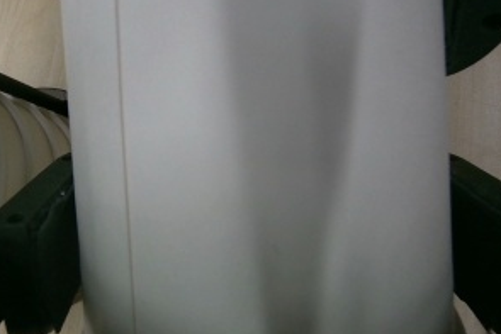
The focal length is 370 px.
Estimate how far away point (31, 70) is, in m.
0.198
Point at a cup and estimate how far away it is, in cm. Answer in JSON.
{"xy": [258, 141], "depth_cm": 5.0}
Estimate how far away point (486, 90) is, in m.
0.155
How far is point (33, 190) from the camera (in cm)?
7.1
